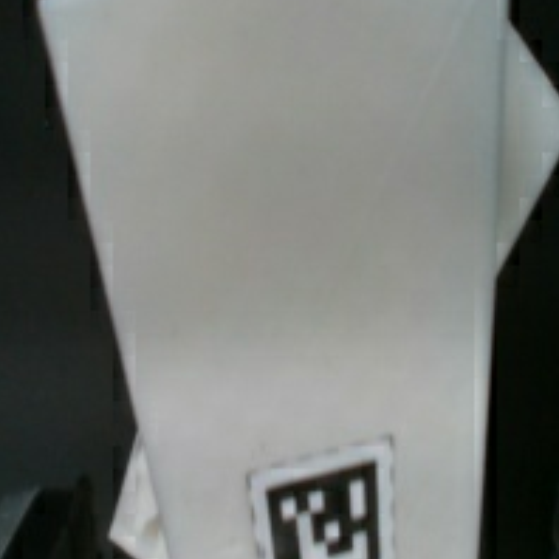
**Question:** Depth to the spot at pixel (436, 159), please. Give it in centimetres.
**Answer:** 6.3 centimetres

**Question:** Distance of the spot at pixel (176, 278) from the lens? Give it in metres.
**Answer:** 0.067 metres

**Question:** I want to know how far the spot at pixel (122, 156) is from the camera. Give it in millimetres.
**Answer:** 62 millimetres

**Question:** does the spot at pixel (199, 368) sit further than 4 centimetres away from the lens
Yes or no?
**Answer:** yes

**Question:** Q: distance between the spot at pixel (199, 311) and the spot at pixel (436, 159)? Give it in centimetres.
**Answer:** 3.7 centimetres

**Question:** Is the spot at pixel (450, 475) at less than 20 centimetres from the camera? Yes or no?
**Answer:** yes

